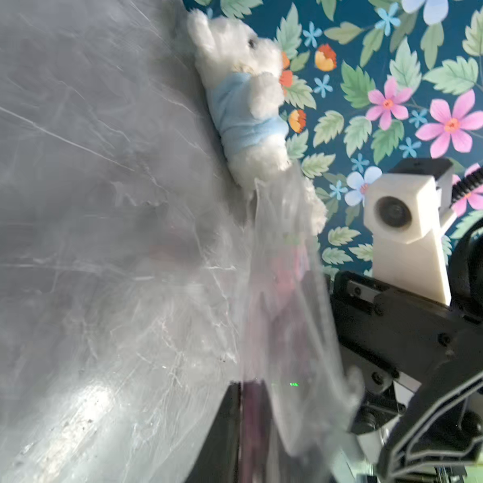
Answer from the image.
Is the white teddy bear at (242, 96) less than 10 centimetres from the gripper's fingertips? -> No.
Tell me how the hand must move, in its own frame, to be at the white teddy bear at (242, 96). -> 2.7 centimetres left; 8.8 centimetres up; 30.5 centimetres forward.
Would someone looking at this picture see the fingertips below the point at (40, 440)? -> No.
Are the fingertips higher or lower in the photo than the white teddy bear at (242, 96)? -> Lower.
